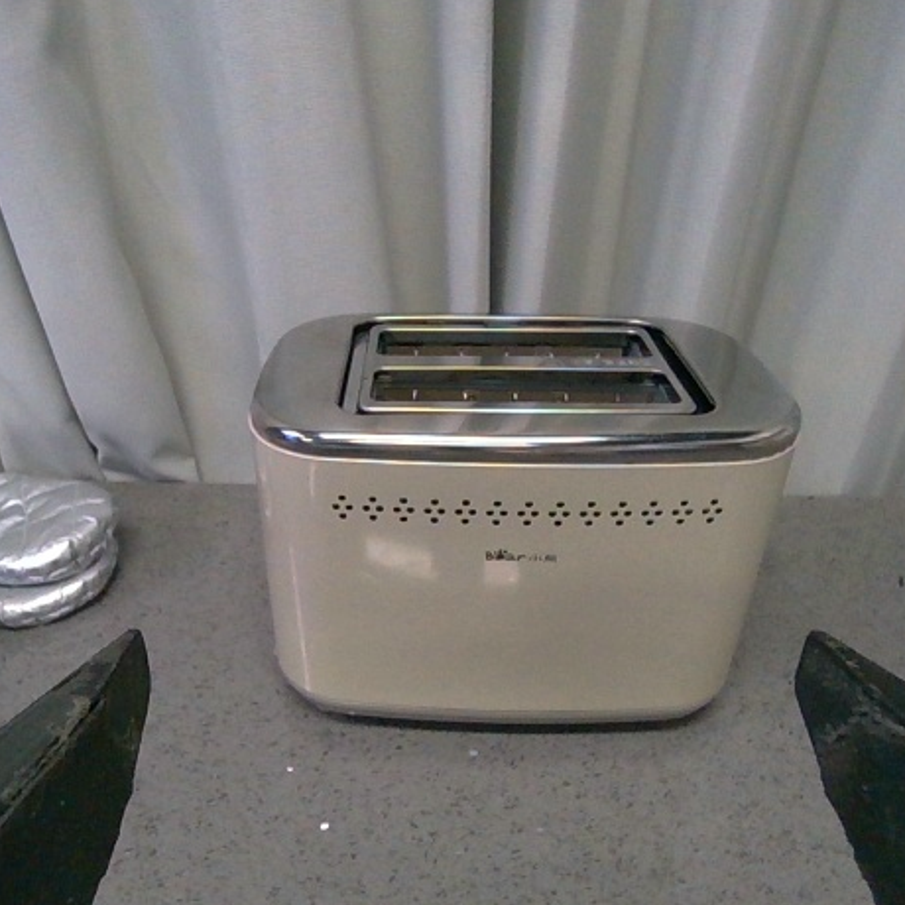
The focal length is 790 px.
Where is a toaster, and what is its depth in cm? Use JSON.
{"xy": [520, 506], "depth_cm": 32.9}
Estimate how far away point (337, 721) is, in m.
0.417
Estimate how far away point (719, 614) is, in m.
0.366
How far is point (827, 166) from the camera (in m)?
0.529
